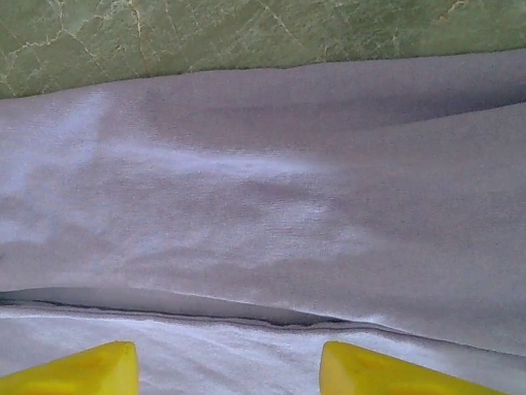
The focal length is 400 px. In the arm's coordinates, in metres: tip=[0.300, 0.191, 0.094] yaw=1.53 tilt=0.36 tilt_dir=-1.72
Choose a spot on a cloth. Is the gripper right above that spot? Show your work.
Cloth: pixel (227, 222)
Where the gripper would land: (296, 224)
Gap right in the picture ≈ -0.029 m
Gap up in the picture ≈ -0.003 m
Picture right, in the arm's axes = (cos(yaw), sin(yaw)) = (cos(1.53), sin(1.53)) = (0.041, 0.999)
Picture up, in the arm's axes = (-sin(yaw), cos(yaw)) = (-0.999, 0.041)
Move = gap right * picture right + gap up * picture up = -0.029 * (0.041, 0.999) + (-0.003) * (-0.999, 0.041) = (0.002, -0.029) m
Target = tip + move = (0.300, 0.191) + (0.002, -0.029) = (0.302, 0.162) m
Length of the move = sqrt(0.002^2 + (-0.029)^2) = 0.029 m
Lined up (within 0.02 m)? 0.029 >= 0.02, so no
